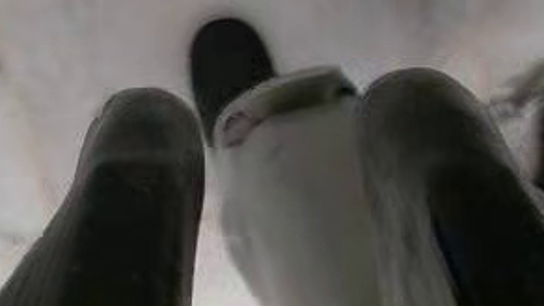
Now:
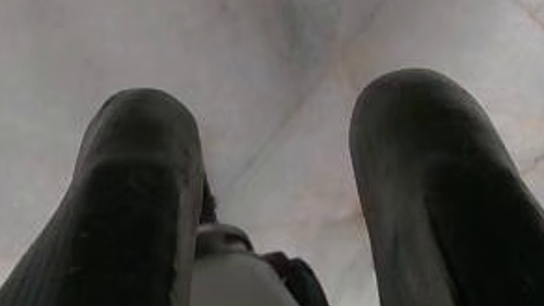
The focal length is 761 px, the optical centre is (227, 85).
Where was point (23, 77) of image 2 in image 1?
[151, 43]
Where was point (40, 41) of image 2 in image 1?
[169, 7]
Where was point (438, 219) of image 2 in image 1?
on the gripper
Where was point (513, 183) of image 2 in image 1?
on the gripper
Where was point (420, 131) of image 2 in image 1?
on the gripper
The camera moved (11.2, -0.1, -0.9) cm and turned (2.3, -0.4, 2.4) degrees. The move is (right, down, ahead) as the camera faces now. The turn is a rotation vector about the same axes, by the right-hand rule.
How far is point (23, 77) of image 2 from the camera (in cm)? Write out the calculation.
Match in image 1: (151, 43)
Lens distortion: small
Without the rotation = (151, 43) rotated by (-2.3, 0.4, -2.4) degrees = (155, 77)
Shift in x = 155 - 23 = 132 px
Pixels from centre = 155 - 227 = -72 px
Depth = (focal length · move right - pixels from centre · move ahead) / shift = (761 · 11.2 - (-72) · (-0.9)) / 132 = (8523.2 - 64.8) / 132 = 8458.4 / 132 = 64.1 cm
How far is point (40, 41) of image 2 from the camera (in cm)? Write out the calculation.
Match in image 1: (169, 7)
Lens distortion: small
Without the rotation = (169, 7) rotated by (-2.3, 0.4, -2.4) degrees = (172, 40)
Shift in x = 172 - 40 = 132 px
Pixels from centre = 172 - 227 = -55 px
Depth = (focal length · move right - pixels from centre · move ahead) / shift = (761 · 11.2 - (-55) · (-0.9)) / 132 = (8523.2 - 49.5) / 132 = 8473.7 / 132 = 64.2 cm
